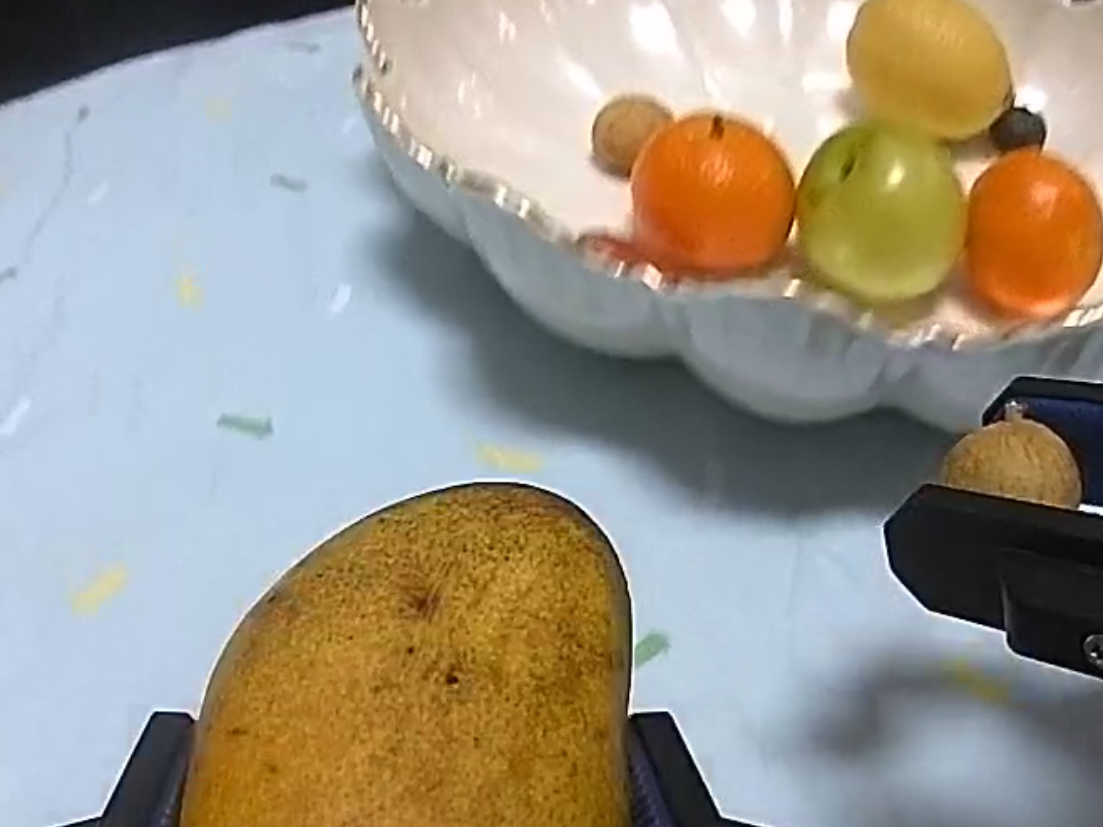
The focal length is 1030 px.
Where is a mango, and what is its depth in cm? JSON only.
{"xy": [405, 774], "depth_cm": 9.2}
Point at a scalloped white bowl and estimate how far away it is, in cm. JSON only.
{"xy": [489, 72], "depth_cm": 31.4}
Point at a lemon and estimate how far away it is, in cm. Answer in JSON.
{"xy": [926, 64], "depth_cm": 29.0}
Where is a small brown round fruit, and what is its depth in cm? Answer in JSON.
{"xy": [1010, 457], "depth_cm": 12.3}
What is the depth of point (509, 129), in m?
0.309
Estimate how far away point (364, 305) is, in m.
0.287
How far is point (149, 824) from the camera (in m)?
0.094
